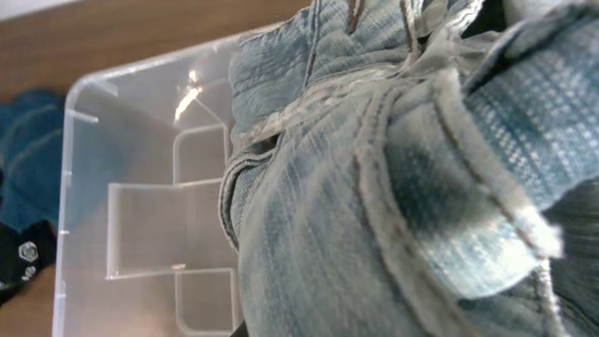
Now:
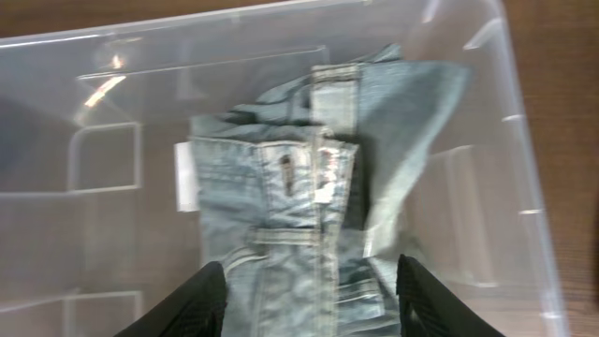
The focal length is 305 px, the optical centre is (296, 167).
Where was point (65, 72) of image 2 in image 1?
[176, 83]
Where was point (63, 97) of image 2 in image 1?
[171, 105]
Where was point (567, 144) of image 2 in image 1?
out of view
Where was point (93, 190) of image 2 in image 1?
[192, 183]
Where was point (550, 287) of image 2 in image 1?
out of view
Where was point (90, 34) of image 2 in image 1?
[198, 48]
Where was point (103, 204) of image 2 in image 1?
[200, 194]
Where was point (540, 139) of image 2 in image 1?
out of view
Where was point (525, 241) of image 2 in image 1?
out of view
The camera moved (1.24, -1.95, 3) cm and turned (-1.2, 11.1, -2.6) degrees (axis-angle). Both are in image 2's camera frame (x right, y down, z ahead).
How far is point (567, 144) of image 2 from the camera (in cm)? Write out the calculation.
Same point in image 1: out of view, so can't triangulate
Depth by eye ≈ 29.0 cm
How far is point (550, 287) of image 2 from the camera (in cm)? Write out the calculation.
Same point in image 1: out of view, so can't triangulate
Depth by eye ≈ 27.0 cm
